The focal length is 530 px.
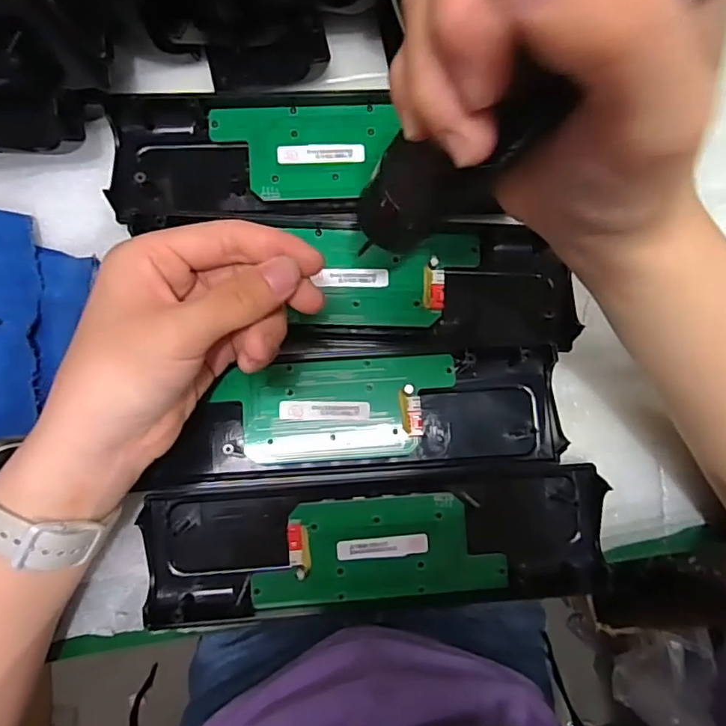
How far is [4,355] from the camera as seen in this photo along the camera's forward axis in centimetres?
29.0

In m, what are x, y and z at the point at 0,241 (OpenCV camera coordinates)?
(-0.201, -0.066, 0.297)

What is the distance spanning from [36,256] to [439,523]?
10.52 inches

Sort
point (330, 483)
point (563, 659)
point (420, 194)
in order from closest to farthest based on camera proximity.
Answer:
1. point (420, 194)
2. point (330, 483)
3. point (563, 659)

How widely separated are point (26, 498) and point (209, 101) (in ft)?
0.759

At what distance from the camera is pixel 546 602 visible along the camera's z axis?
3.587 ft

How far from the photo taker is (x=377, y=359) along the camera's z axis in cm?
29.7

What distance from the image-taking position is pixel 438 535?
28.6cm

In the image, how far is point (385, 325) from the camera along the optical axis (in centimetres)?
30.5

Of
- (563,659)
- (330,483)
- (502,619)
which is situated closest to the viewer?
(330,483)

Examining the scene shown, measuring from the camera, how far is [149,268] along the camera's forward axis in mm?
215

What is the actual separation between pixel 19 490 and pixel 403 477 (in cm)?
18.3

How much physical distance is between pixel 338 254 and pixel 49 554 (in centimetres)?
20.2

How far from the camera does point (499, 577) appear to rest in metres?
0.287

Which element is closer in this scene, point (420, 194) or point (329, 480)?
point (420, 194)

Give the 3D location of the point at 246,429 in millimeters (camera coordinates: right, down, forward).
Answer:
(-63, 37, 286)

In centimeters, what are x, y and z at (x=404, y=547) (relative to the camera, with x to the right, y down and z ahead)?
(2.3, 10.1, 28.5)

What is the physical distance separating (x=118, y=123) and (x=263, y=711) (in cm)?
40.6

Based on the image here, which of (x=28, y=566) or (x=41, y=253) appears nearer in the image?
(x=28, y=566)

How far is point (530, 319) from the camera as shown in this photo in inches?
12.15

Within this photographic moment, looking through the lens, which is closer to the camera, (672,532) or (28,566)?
(28,566)

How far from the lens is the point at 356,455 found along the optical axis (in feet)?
0.957

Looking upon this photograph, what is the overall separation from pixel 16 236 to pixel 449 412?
261mm
